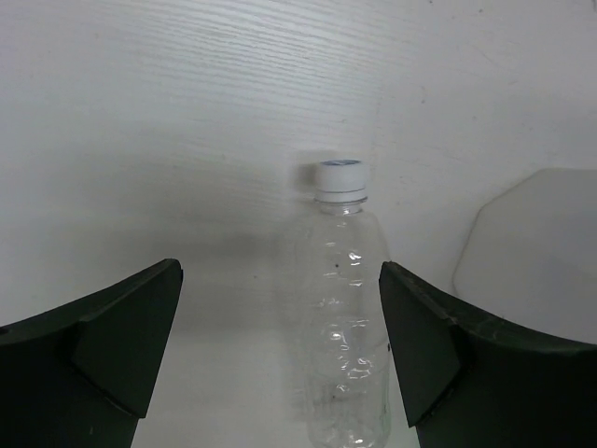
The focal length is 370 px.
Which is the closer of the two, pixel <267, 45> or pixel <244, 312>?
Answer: pixel <267, 45>
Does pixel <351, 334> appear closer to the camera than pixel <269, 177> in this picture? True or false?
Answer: false
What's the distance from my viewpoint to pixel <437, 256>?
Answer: around 289 mm
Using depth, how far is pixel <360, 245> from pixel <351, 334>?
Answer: around 76 mm
